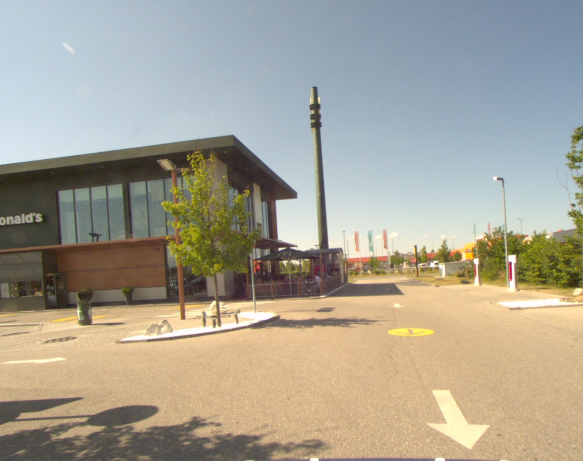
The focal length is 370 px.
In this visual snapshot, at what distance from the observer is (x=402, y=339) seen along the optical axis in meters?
8.20

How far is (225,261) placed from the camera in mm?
10676

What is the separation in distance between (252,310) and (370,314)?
233 inches

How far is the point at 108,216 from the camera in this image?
82.6 feet

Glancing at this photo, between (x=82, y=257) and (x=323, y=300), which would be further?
(x=82, y=257)

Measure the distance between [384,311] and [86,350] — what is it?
946 centimetres

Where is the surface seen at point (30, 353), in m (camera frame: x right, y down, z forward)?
(-7.07, 3.37, 10.31)

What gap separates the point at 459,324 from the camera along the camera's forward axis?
9799mm

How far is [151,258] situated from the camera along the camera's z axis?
24.1 meters

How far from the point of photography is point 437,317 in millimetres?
11299

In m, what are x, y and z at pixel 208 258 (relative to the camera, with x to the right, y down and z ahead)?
(-2.33, 0.82, 10.78)

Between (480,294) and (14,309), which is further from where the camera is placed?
(14,309)

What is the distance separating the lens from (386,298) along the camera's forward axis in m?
18.6

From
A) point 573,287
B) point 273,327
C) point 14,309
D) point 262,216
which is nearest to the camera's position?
point 273,327

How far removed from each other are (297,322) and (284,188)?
22057mm

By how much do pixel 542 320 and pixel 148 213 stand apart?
22068mm

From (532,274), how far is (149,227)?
947 inches

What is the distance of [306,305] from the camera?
1738cm

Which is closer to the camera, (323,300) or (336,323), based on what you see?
(336,323)

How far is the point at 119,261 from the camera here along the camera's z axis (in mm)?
24601

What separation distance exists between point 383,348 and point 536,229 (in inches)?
2947

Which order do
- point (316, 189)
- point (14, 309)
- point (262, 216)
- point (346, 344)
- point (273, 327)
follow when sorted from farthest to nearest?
point (316, 189)
point (262, 216)
point (14, 309)
point (273, 327)
point (346, 344)

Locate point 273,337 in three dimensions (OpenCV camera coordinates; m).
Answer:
(-0.43, 2.69, 9.13)
